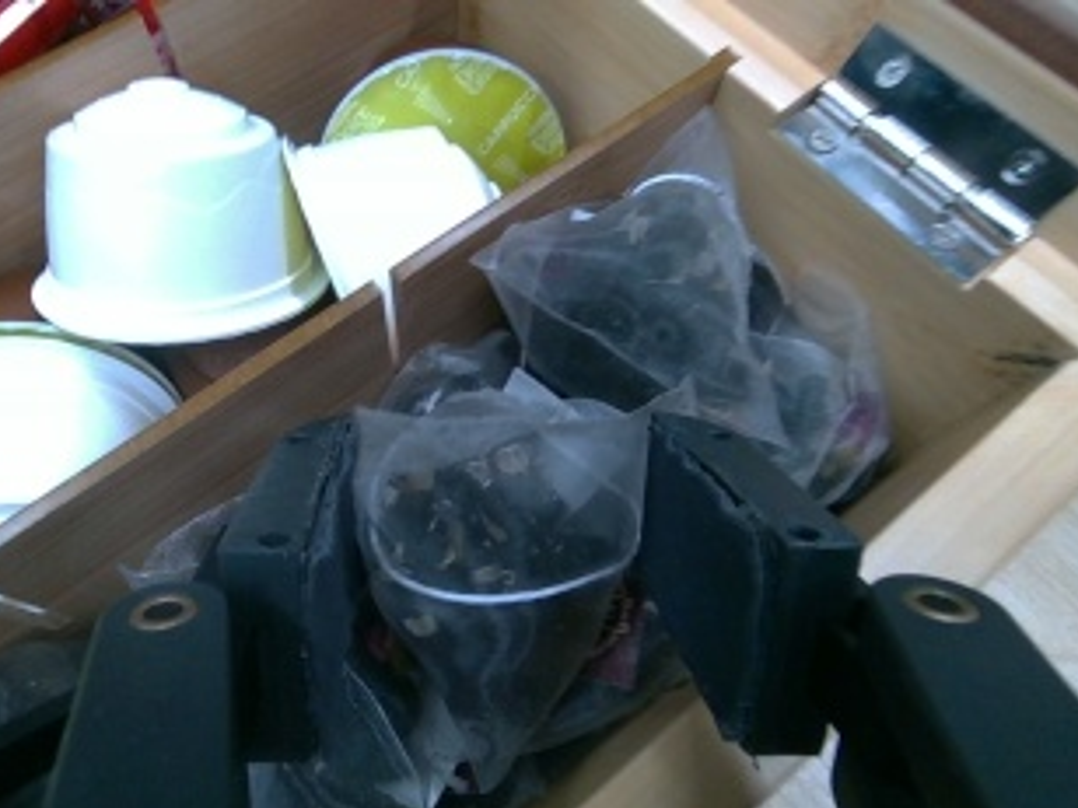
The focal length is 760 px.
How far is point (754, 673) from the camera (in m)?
0.069
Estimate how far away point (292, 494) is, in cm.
7.8
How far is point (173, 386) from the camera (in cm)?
13.9
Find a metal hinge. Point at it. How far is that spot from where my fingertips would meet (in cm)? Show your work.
Where the fingertips would meet: pixel (496, 464), depth ≈ 11.2 cm
Metal hinge: pixel (936, 159), depth ≈ 11.6 cm
Ahead = object depth − fingertip depth = 11.6 − 11.2 = 0.4 cm
Right of the fingertips ≈ 6.8 cm
Down from the fingertips ≈ -4.7 cm
Distance = √(ahead² + right² + down²) = √(0.4² + 6.8² + (-4.7)²) = 8.3 cm
